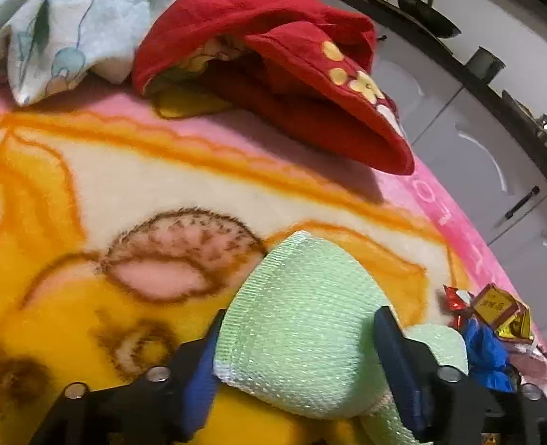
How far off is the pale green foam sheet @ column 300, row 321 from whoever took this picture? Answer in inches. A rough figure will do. Approximately 4 inches
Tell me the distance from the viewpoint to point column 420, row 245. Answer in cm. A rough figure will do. Approximately 23 centimetres
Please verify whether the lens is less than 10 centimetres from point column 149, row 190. Nope
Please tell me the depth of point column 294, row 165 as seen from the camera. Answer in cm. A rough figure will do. Approximately 22 centimetres
